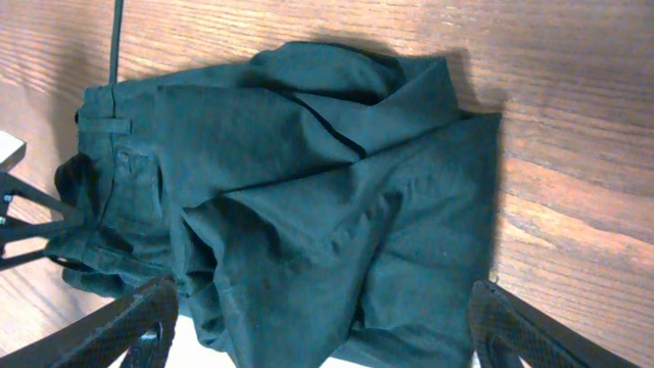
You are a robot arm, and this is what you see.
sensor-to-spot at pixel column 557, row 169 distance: 21.9 centimetres
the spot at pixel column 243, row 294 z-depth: 23.2 centimetres
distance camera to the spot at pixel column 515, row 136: 23.0 centimetres
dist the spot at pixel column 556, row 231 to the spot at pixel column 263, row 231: 20.1 centimetres
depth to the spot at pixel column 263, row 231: 24.7 centimetres
